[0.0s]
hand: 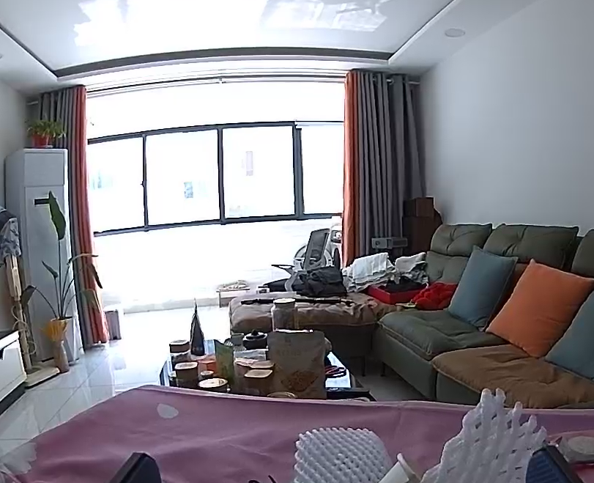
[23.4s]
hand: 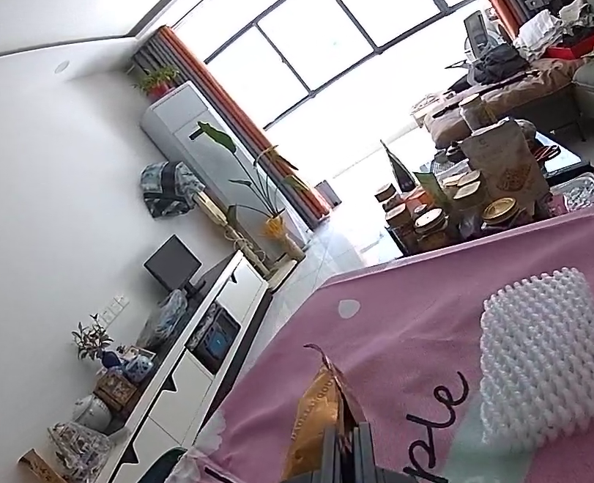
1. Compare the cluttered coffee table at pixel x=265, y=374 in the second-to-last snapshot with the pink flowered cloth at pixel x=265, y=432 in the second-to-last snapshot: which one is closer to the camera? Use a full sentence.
When the cluttered coffee table at pixel x=265, y=374 in the second-to-last snapshot and the pink flowered cloth at pixel x=265, y=432 in the second-to-last snapshot are compared by distance to the camera, the closer is the pink flowered cloth.
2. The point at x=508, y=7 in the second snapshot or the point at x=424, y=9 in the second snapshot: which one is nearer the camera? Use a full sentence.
Between the point at x=508, y=7 in the second snapshot and the point at x=424, y=9 in the second snapshot, the lens is nearest to the point at x=508, y=7 in the second snapshot.
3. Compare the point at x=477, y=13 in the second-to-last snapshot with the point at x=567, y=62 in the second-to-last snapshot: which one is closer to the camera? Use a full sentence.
Looking at the point at x=477, y=13 in the second-to-last snapshot and the point at x=567, y=62 in the second-to-last snapshot, what sits nearer the lens is the point at x=567, y=62 in the second-to-last snapshot.
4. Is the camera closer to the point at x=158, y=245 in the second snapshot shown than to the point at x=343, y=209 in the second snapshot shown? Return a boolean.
True
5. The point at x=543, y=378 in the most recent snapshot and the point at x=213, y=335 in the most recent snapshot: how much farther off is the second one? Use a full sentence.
Relative to the point at x=543, y=378 in the most recent snapshot, the point at x=213, y=335 in the most recent snapshot is further back by 2.20 m.
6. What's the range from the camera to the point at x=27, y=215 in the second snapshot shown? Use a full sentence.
The scene depth at the point at x=27, y=215 in the second snapshot shown is 2.23 m.
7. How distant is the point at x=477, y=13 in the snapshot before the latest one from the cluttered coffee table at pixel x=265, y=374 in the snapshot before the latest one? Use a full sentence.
The distance separating the cluttered coffee table at pixel x=265, y=374 in the snapshot before the latest one and the point at x=477, y=13 in the snapshot before the latest one is roughly 2.71 m.
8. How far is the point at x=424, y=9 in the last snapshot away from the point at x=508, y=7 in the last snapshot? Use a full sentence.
The direct distance between the point at x=424, y=9 in the last snapshot and the point at x=508, y=7 in the last snapshot works out to 1.12 m.
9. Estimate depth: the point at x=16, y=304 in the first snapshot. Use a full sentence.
By my estimate, the point at x=16, y=304 in the first snapshot is 2.73 m from the camera.
